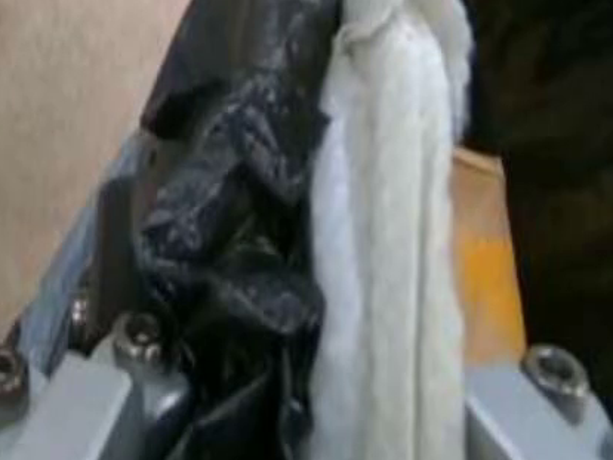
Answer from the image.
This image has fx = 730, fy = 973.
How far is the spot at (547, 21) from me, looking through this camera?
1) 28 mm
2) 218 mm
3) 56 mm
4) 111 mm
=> 2
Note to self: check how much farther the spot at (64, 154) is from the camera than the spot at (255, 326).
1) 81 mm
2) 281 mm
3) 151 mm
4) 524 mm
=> 4
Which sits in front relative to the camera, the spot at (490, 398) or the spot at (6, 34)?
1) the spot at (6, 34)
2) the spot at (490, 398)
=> 2
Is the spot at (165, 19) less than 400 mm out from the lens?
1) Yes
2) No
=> 2
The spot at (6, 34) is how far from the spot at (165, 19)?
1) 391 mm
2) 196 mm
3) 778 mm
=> 2
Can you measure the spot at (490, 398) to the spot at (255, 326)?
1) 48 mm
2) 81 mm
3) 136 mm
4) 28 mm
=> 4
